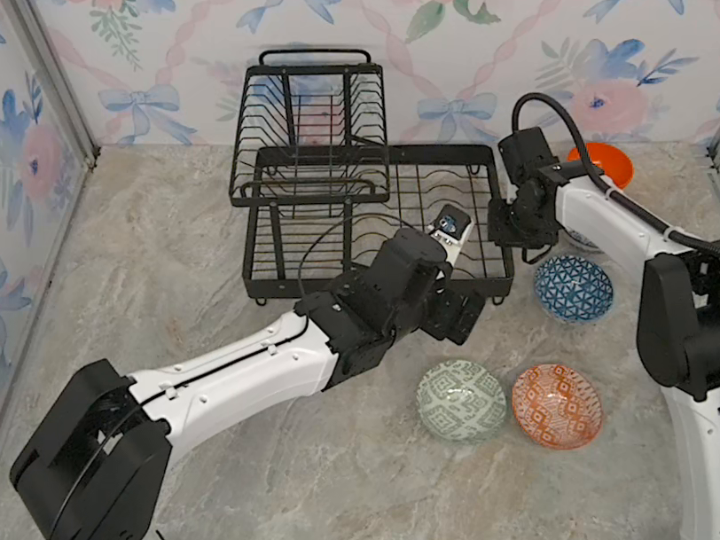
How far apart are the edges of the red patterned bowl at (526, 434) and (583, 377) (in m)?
0.108
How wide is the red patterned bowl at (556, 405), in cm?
12.1
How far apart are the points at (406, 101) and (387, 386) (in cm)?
51.0
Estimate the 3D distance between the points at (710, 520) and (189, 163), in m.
0.951
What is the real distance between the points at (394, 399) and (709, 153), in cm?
78.1
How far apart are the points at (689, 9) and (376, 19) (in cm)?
49.0
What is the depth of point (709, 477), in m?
0.634
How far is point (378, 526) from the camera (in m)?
0.821
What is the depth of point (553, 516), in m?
0.829
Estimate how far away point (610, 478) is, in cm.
86.1
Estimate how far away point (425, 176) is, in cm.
116.1
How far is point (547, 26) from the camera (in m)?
1.063
